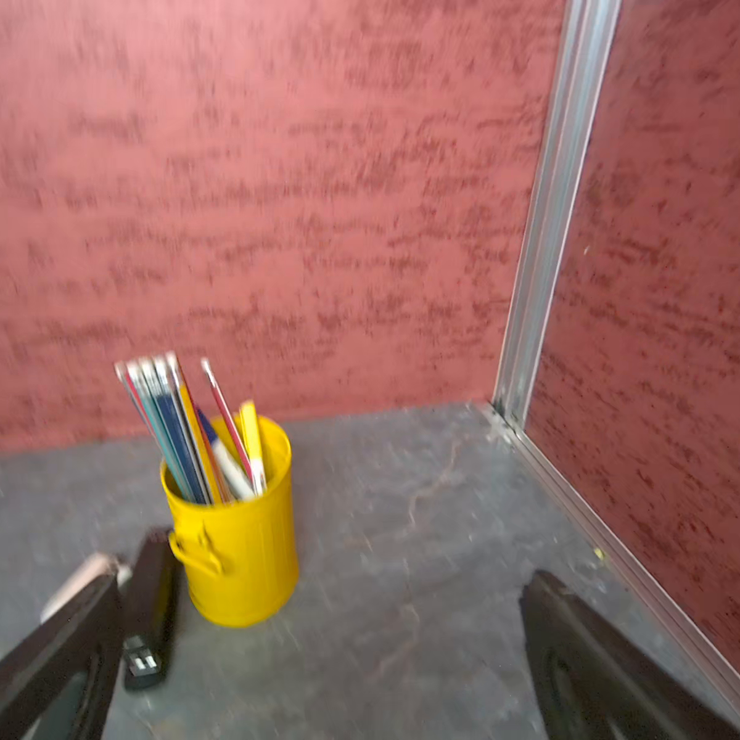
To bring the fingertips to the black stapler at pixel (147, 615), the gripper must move 12 centimetres to the left, 18 centimetres down and 12 centimetres forward.
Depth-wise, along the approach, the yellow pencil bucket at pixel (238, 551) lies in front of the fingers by 14 centimetres.
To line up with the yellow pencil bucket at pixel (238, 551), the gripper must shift left.
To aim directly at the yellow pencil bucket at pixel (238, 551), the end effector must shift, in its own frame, down.
